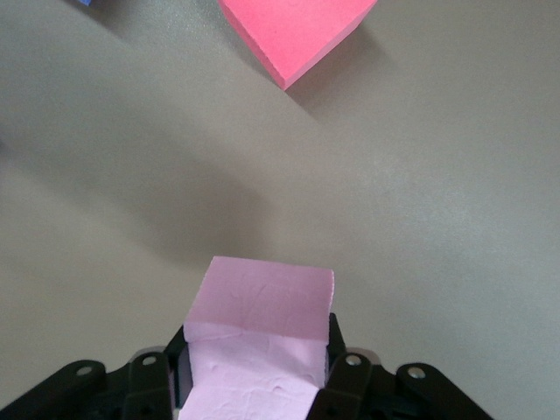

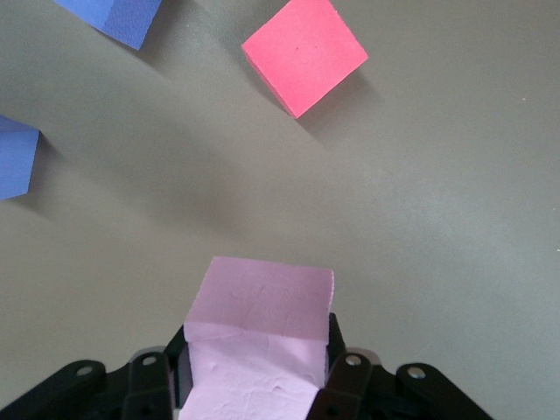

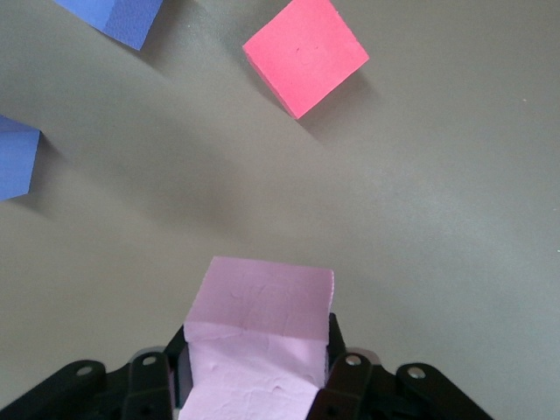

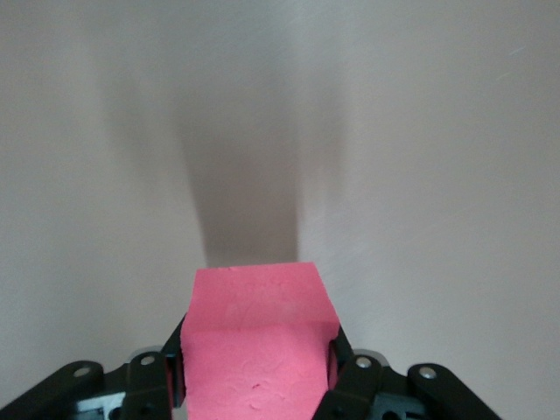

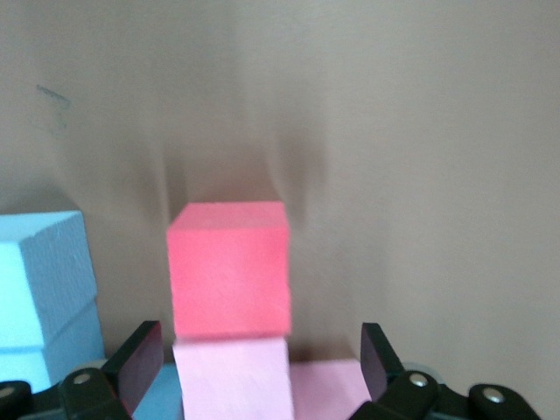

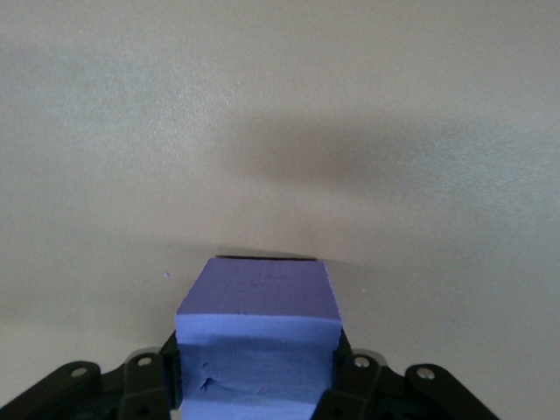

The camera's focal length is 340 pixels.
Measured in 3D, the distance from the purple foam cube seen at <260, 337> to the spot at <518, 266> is 15 cm.
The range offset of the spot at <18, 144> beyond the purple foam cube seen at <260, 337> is 5 cm.
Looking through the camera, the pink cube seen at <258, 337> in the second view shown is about 13 cm away.
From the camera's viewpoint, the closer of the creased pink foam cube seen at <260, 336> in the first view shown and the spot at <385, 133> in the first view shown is the creased pink foam cube seen at <260, 336> in the first view shown.
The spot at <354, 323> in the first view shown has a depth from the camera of 28 cm.
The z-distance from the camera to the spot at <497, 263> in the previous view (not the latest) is 24 cm.
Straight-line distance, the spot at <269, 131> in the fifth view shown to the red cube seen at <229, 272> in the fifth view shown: 10 cm.
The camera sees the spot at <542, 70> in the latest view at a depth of 16 cm.
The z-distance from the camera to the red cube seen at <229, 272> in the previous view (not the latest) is 16 cm.
